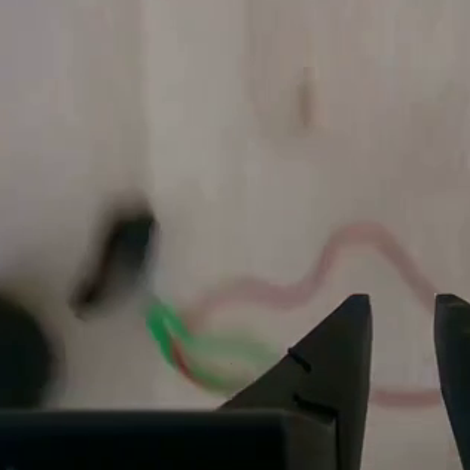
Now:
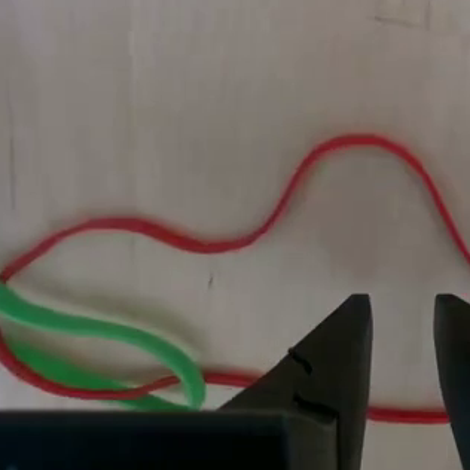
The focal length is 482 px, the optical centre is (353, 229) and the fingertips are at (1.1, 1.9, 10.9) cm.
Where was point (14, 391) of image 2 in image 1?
[183, 390]
